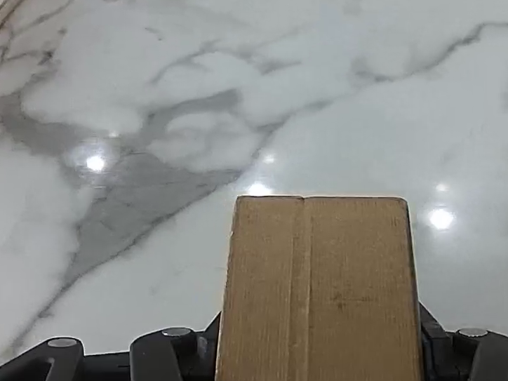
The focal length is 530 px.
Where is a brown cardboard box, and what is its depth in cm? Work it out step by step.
Pixel: (321, 321)
Edge pixels: (221, 324), (419, 327)
Size in pixels = sqrt((419 - 221)^2 + (327 - 324)^2) = 198 px
Physical size: about 4.1 cm
Distance = focal length * physical size / size in pixels = 530 * 4.1 / 198 = 11.0 cm
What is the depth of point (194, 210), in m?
0.222
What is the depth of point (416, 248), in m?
0.217
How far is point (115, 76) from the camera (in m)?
0.278
